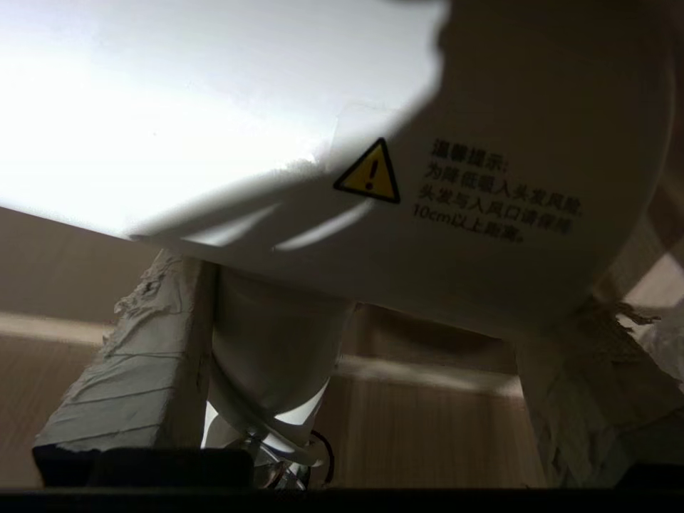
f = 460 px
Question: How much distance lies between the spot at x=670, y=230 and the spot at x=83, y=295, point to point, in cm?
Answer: ~26.2cm

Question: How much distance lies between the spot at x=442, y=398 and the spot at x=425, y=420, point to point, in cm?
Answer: ~1.4cm

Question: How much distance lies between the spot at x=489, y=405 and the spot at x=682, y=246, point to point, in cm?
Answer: ~11.5cm

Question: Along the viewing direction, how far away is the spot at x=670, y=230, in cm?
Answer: ~14.6cm

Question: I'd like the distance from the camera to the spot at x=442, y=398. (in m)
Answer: ~0.224m

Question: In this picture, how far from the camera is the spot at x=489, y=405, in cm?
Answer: ~22.5cm

